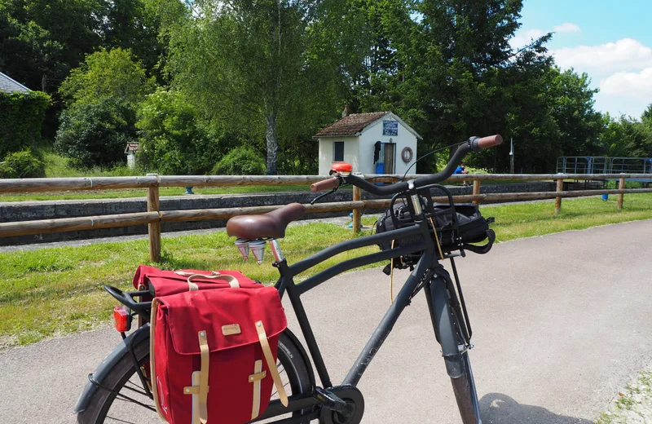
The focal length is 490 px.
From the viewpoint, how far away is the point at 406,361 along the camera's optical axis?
143 inches

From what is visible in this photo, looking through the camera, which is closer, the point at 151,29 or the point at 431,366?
the point at 431,366

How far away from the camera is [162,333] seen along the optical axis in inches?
65.9

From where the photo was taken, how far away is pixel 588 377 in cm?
347

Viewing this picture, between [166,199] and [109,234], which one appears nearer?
[109,234]

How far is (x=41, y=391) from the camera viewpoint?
119 inches

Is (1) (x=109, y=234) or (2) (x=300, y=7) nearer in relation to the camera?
(1) (x=109, y=234)

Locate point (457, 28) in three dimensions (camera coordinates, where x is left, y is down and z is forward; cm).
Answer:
(-755, -1055, 2808)

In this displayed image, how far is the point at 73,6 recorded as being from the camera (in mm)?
46031

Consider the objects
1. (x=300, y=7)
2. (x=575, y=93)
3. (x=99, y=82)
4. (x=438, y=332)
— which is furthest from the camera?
(x=575, y=93)

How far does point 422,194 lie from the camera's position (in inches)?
97.3

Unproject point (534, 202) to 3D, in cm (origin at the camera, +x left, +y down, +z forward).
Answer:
(-733, -33, 1722)

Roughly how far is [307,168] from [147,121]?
10053 millimetres

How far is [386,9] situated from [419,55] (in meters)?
6.75

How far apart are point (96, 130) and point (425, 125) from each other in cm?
1913

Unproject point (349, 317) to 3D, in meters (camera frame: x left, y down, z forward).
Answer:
(-0.21, 0.97, 4.48)

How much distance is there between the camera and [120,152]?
29.5 metres

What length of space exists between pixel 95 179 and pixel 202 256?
1.91m

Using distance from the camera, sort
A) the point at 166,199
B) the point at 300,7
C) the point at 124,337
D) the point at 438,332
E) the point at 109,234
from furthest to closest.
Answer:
the point at 300,7 > the point at 166,199 > the point at 109,234 > the point at 438,332 > the point at 124,337

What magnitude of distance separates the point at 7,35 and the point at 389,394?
49423 millimetres

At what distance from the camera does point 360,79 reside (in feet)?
127

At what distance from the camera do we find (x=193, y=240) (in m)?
9.08

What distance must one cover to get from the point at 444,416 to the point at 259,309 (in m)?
1.69
